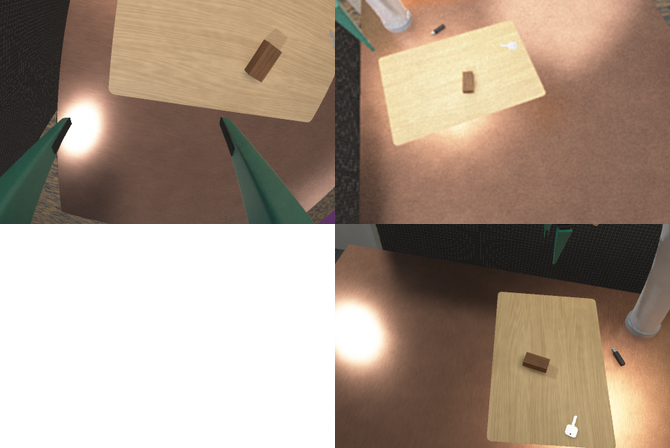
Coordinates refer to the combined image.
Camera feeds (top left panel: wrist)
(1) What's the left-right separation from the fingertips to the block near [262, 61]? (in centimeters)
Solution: 16.8 cm to the right
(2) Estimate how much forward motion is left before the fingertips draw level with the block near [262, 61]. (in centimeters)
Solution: 19.3 cm
